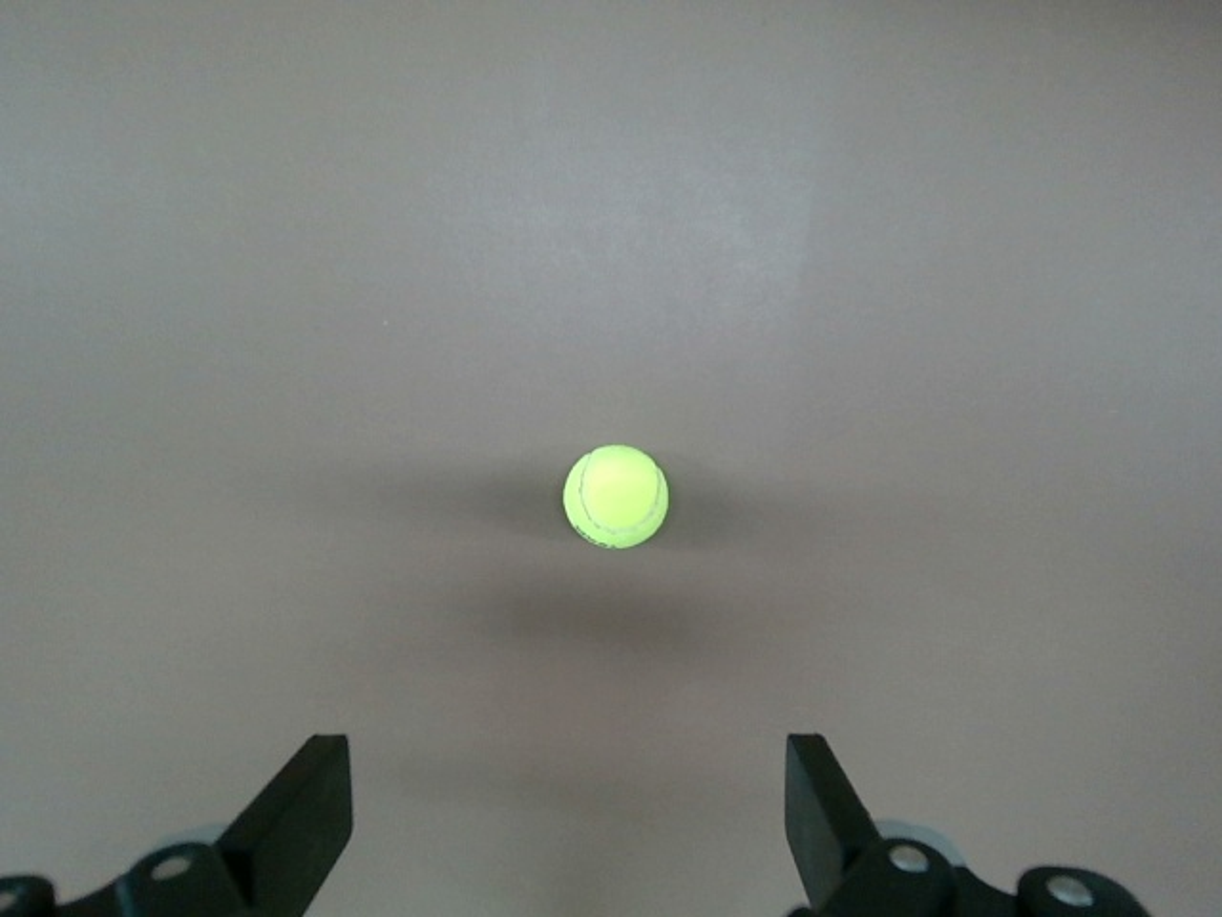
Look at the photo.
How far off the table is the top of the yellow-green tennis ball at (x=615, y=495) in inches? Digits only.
1.9
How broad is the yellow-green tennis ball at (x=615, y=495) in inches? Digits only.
2.6
